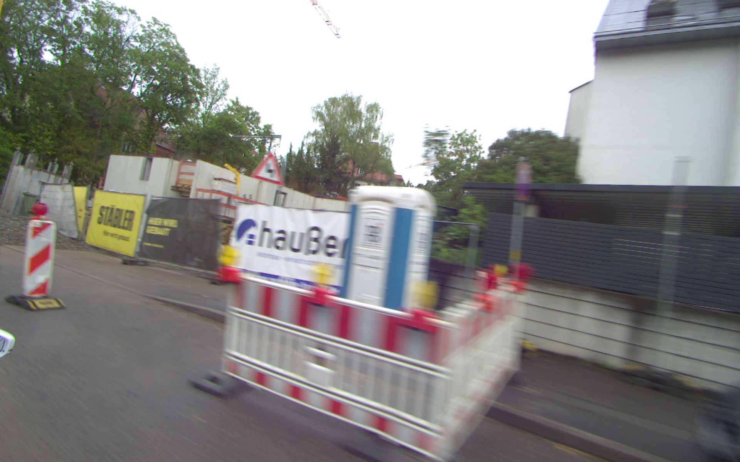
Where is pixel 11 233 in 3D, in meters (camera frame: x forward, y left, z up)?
(11.20, 10.61, 0.22)

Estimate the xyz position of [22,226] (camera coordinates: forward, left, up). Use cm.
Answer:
(1171, 1076, 45)

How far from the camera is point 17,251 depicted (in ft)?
33.0

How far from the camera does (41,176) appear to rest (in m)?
18.4

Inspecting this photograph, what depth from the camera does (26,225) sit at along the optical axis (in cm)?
1183

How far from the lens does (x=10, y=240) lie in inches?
433

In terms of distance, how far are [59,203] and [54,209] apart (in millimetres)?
532

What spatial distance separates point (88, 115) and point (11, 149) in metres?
6.57

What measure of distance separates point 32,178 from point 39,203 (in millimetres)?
2201

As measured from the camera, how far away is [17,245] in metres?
11.0

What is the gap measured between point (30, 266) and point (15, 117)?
117 ft

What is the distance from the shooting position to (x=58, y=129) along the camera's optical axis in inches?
1100

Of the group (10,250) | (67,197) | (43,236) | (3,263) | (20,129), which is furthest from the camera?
(20,129)

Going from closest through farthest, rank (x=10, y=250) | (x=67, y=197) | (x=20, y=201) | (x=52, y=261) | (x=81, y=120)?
(x=52, y=261) < (x=10, y=250) < (x=67, y=197) < (x=20, y=201) < (x=81, y=120)

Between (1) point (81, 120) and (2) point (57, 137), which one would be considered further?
(1) point (81, 120)

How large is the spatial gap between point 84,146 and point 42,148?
2.39 metres

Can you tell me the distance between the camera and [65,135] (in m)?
27.1

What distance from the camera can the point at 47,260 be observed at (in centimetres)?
935

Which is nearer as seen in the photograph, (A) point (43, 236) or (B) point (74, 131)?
(A) point (43, 236)

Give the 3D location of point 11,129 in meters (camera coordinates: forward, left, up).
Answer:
(27.21, 25.77, 7.69)

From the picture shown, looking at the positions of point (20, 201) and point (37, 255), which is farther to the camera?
point (20, 201)

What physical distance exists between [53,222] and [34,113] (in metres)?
17.7

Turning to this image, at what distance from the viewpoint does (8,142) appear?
2412 centimetres
